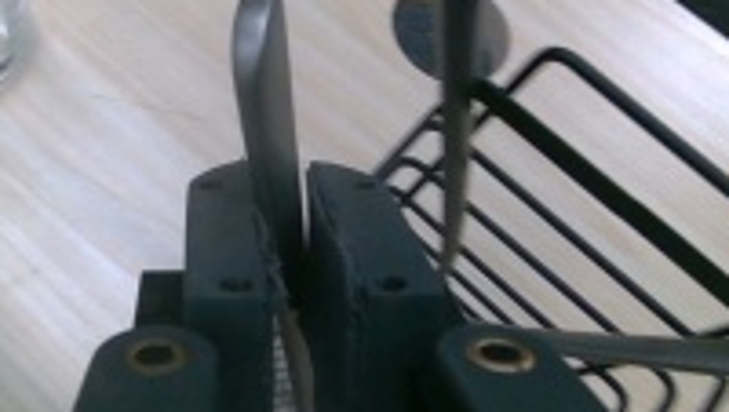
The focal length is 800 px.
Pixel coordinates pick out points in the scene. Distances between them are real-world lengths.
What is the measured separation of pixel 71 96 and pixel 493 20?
174 mm

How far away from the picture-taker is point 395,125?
0.307 metres

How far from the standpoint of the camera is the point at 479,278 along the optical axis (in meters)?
0.295

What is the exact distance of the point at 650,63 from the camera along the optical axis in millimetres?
352

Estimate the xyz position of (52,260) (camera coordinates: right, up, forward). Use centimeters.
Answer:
(-10.4, -1.9, 25.1)

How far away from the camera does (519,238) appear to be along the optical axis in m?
0.305

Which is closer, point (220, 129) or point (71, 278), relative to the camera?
point (71, 278)

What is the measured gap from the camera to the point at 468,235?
11.80 inches

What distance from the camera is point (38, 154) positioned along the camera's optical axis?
262 millimetres

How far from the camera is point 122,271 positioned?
10.12 inches

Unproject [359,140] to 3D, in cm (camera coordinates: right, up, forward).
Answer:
(-0.3, 2.5, 30.0)

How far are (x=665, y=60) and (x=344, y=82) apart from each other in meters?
0.140

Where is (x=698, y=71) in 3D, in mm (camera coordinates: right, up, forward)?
(135, 57, 358)

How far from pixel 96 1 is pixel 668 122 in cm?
23.3

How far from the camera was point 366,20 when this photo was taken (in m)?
0.320

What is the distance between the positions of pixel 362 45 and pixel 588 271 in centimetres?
11.9

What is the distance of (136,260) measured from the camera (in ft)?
0.852

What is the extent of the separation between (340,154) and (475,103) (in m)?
0.135

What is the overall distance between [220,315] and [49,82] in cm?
22.6
